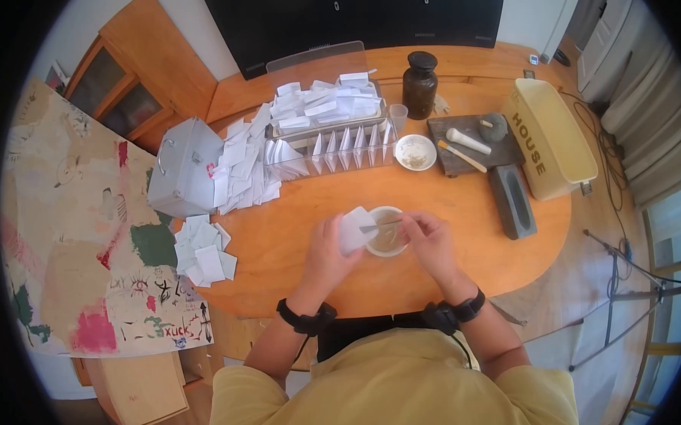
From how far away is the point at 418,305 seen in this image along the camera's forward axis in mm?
435

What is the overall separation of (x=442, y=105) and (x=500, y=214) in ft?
1.060

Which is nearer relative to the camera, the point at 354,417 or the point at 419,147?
the point at 354,417

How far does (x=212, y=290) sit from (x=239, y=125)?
47.9 cm

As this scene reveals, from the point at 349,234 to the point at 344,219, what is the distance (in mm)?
27

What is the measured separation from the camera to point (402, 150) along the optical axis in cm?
51.5

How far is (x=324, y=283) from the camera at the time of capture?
1.170ft

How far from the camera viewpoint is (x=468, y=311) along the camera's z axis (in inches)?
11.58

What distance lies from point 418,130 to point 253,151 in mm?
411

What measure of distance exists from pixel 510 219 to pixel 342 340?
534mm

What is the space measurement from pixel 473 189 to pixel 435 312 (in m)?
0.296

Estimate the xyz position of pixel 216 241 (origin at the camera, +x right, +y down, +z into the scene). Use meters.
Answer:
(-0.312, 0.073, 0.527)

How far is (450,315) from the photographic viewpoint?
1.060 ft

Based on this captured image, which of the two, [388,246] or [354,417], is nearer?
[354,417]

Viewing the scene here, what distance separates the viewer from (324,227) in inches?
15.11

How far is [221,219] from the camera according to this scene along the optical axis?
0.558 metres

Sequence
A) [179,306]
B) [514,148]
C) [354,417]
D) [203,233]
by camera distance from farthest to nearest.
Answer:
1. [179,306]
2. [203,233]
3. [514,148]
4. [354,417]

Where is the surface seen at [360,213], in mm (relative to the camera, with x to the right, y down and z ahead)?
(34, 2, 399)

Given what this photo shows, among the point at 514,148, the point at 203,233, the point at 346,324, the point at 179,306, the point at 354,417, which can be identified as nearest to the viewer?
the point at 354,417

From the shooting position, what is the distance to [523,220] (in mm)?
380

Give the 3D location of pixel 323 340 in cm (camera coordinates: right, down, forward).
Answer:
(-5.5, 37.5, 61.4)

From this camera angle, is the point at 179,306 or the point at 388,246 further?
the point at 179,306

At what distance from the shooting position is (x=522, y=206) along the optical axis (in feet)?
1.269
